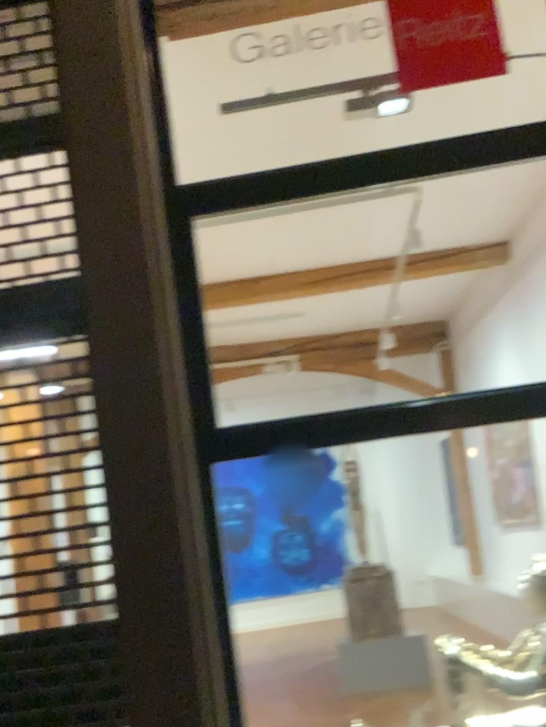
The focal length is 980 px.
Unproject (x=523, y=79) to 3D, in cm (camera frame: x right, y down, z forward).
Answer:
(83, -94, 330)

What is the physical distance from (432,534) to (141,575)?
36.0 inches

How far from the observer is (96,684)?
3.02 meters

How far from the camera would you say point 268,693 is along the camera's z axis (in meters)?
3.03

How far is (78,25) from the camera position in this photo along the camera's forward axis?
328 cm

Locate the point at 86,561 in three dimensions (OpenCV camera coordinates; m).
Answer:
(-0.60, 0.64, 3.12)

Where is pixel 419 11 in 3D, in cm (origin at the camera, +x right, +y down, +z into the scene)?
(50, -121, 338)

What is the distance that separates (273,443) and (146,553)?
0.53 m

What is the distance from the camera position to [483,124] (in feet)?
10.7

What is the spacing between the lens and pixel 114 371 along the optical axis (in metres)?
3.05

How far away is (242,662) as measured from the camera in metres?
3.03

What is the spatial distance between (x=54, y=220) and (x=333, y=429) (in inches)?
45.0

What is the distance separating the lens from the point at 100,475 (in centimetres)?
303

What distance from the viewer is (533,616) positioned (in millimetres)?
3072

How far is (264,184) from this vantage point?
10.8 ft

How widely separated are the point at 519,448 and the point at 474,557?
37 centimetres

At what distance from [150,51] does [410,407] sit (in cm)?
147
